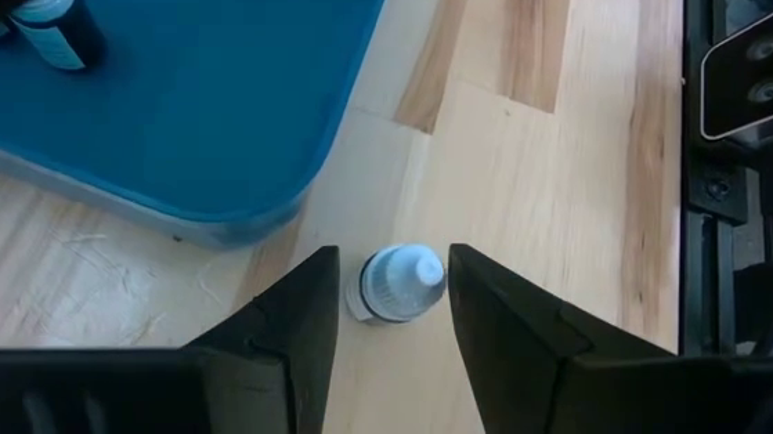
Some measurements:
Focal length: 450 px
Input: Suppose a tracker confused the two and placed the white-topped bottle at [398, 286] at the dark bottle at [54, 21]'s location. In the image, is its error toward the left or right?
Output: left
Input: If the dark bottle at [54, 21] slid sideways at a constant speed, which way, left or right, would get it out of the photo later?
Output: right
